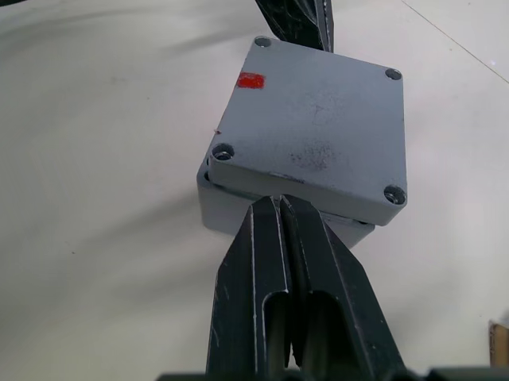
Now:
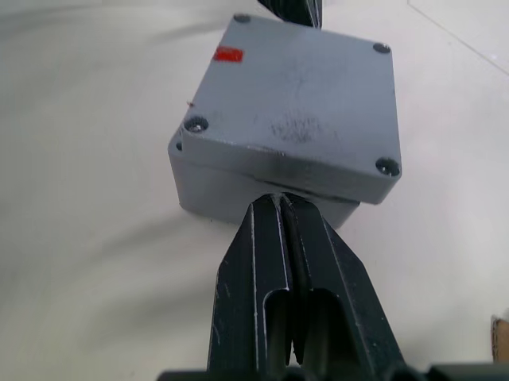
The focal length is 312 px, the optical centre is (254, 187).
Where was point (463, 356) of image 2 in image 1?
[463, 355]
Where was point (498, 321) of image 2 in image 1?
[495, 326]
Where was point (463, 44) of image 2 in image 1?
[466, 51]
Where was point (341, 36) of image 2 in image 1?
[357, 63]
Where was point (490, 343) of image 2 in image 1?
[486, 343]
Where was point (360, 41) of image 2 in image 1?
[375, 68]
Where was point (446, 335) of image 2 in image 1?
[448, 337]
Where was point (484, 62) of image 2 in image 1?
[486, 70]
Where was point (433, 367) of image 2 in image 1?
on the gripper
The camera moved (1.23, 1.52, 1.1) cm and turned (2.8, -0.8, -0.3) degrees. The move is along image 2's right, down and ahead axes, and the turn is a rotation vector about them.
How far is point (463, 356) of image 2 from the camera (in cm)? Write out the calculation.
Match in image 1: (463, 355)
Lens distortion: small
Corrected for the turn = (463, 355) rotated by (-2.8, 0.8, 0.3) degrees = (475, 378)
Shift in y = 378 - 356 = 22 px
Pixels from centre = 378 - 187 = 191 px
Depth = (focal length · move down - pixels from centre · move ahead) / shift = (312 · 1.52 - 191 · 1.1) / 22 = (474.24 - 210.1) / 22 = 264.14 / 22 = 12.0 cm
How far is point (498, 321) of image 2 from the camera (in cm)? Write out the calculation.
Match in image 1: (495, 326)
Lens distortion: too large to triangulate
Estimated depth ≈ 12.2 cm
